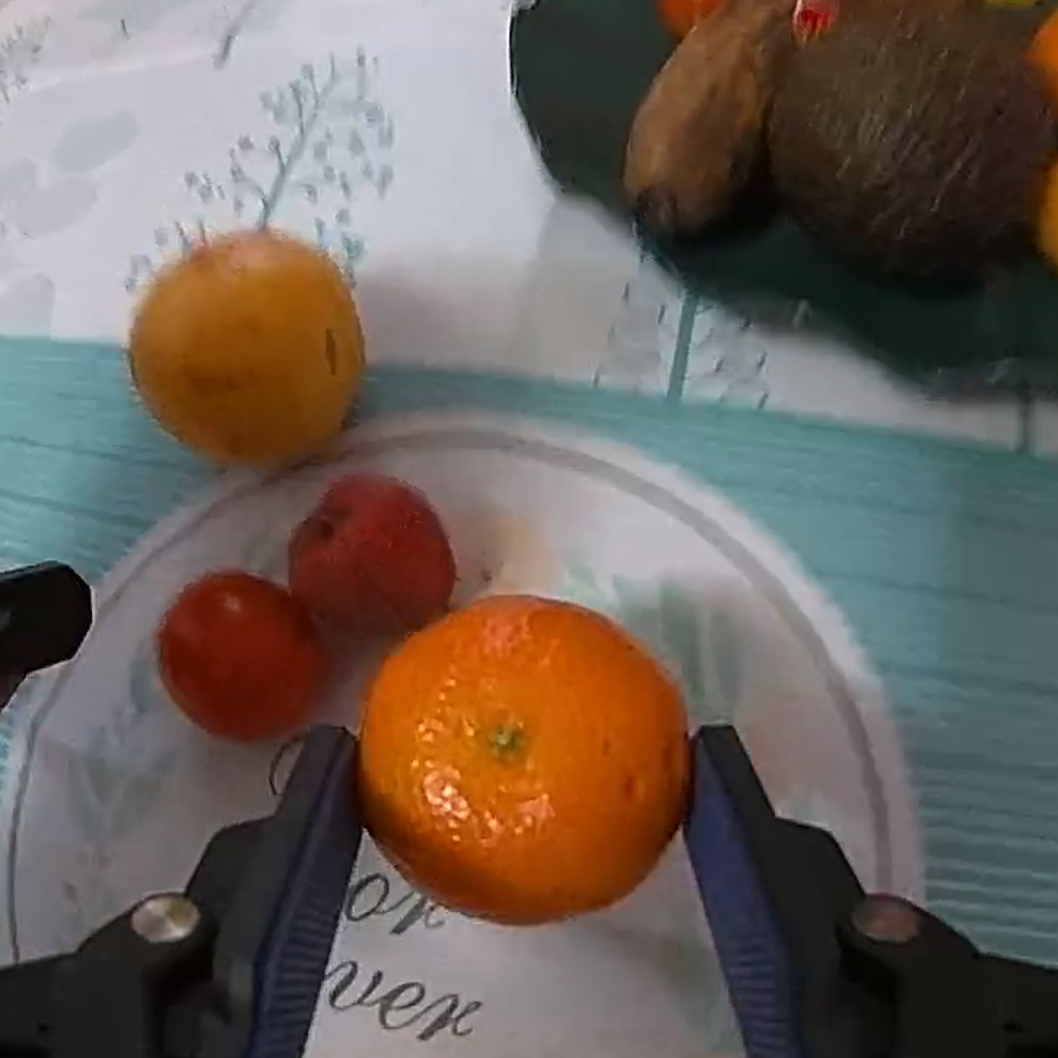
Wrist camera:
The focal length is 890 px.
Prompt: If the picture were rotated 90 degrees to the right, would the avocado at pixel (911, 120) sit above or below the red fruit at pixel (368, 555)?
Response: Below.

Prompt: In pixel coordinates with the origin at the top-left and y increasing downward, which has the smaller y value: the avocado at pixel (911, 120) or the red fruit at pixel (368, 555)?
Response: The avocado.

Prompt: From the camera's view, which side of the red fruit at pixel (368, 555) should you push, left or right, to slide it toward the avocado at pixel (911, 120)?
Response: Left.

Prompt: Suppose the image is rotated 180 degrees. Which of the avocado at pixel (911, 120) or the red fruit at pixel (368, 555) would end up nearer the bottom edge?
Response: The avocado.

